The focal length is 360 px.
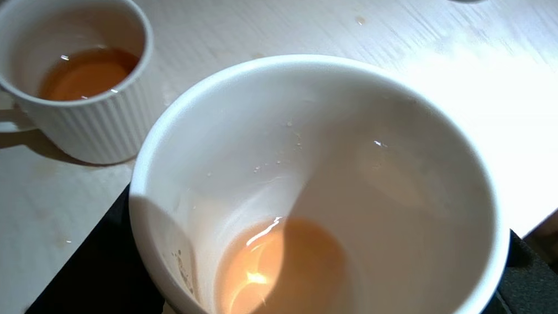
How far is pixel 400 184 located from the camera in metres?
0.126

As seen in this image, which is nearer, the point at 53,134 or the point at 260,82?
the point at 260,82

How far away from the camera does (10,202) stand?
0.267m

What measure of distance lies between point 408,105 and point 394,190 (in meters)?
0.032

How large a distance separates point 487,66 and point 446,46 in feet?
0.173

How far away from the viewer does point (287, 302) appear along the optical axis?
0.483 ft

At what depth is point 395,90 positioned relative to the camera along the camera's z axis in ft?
0.370

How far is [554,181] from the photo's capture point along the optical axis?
1.205 feet

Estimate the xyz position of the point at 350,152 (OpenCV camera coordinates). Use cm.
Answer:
(2.6, -0.2, 13.5)

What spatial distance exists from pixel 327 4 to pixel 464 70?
0.572 ft

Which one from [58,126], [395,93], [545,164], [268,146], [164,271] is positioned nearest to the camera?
[164,271]

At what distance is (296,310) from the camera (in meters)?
0.145

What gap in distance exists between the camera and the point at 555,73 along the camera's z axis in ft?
1.442

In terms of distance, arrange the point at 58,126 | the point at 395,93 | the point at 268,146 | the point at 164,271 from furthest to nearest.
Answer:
the point at 58,126, the point at 268,146, the point at 395,93, the point at 164,271

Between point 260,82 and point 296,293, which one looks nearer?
point 260,82

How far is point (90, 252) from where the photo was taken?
3.31 inches

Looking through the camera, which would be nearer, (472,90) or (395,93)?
(395,93)

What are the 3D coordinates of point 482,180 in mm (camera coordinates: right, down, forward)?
(52, 6, 94)

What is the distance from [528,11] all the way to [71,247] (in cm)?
58.9

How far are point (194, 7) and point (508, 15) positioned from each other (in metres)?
0.395

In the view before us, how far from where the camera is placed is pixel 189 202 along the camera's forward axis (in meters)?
0.118

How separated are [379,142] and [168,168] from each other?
0.072m

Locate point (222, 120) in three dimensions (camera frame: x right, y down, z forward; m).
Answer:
(-0.019, -0.012, 0.116)
